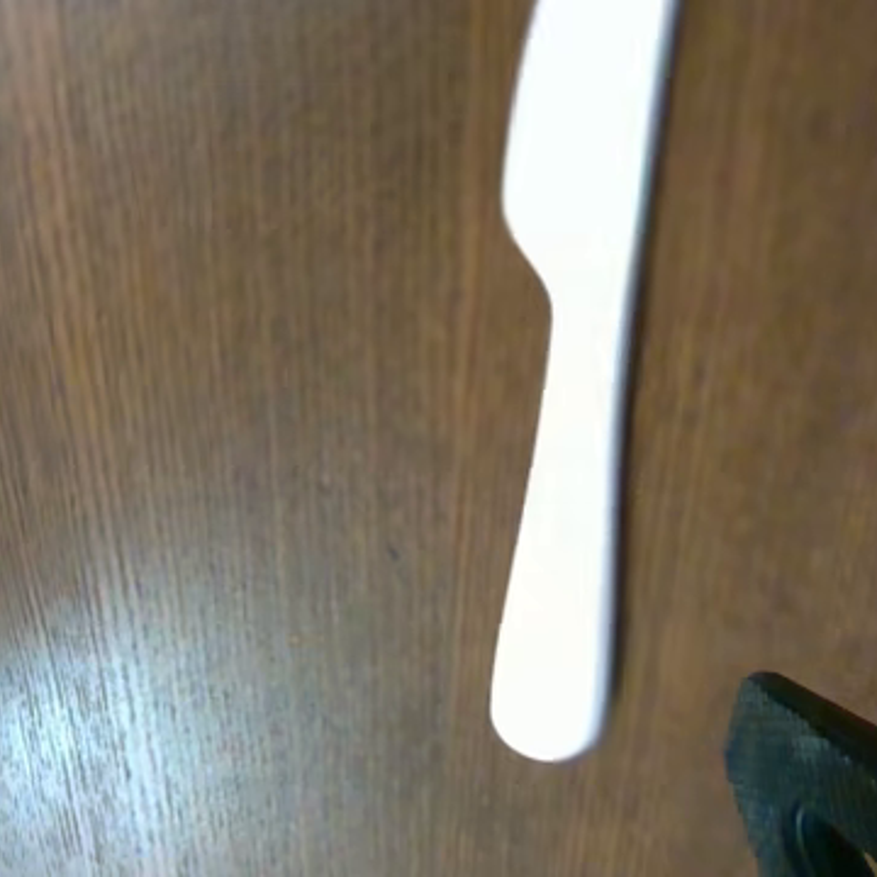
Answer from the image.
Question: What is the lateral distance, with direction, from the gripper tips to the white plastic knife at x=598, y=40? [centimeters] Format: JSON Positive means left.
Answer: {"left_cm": -3.9}

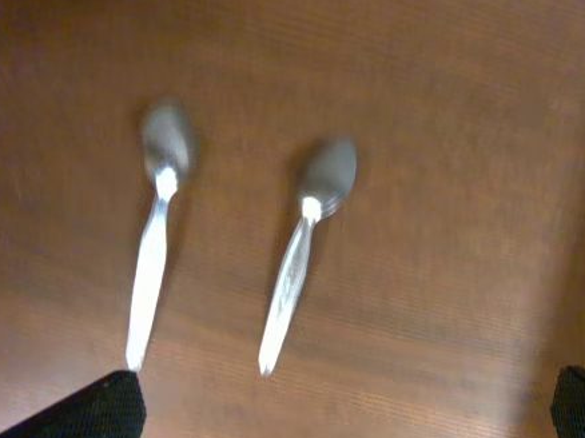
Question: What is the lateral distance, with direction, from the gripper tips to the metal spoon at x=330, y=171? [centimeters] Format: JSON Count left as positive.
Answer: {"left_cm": 1.0}

